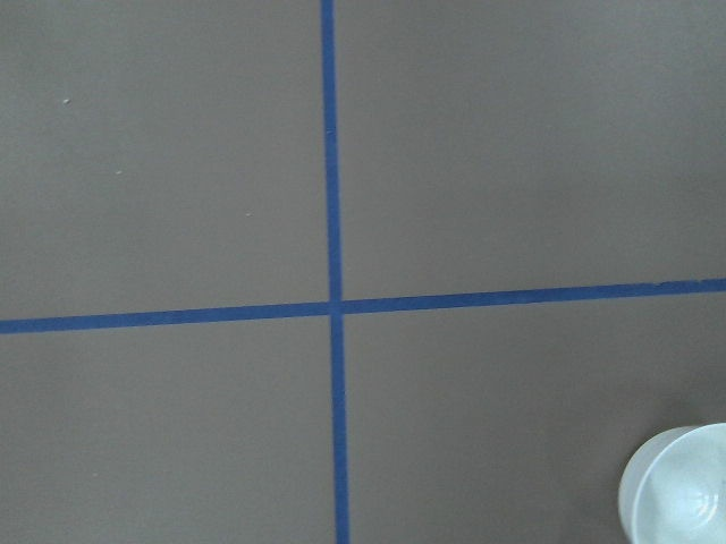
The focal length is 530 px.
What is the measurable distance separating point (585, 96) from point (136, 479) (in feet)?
1.439

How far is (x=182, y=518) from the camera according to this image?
1.235 feet

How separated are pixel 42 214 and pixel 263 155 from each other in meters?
0.171

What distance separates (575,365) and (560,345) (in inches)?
0.71

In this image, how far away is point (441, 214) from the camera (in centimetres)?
39.5

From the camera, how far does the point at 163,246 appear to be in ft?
1.287

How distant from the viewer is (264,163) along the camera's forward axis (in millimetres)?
397

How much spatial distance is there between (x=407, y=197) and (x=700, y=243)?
222 mm

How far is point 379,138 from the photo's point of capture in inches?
15.71

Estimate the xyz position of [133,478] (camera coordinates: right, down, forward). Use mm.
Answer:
(-165, 148, 378)

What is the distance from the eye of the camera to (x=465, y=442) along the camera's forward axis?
38.1 centimetres

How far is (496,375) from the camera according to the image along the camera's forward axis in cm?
38.5

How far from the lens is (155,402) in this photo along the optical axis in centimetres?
38.3

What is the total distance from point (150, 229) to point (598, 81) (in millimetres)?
358

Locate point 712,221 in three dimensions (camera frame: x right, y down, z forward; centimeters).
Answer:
(26.3, -4.0, 39.4)

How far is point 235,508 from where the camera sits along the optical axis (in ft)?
1.237

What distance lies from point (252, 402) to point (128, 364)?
0.095 metres

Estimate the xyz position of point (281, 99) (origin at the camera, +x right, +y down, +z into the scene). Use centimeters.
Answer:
(-6.2, -13.4, 40.1)
